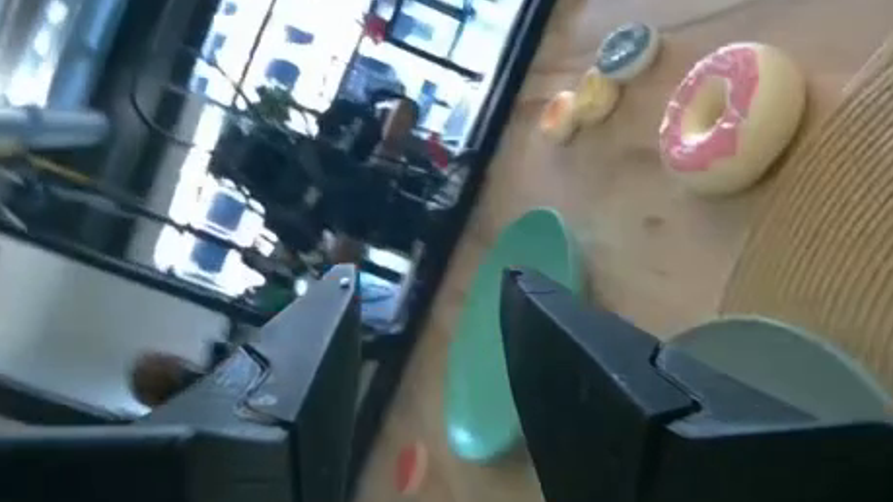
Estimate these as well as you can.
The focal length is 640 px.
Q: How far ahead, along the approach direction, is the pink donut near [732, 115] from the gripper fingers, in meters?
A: 0.211
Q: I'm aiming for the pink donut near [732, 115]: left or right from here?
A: right
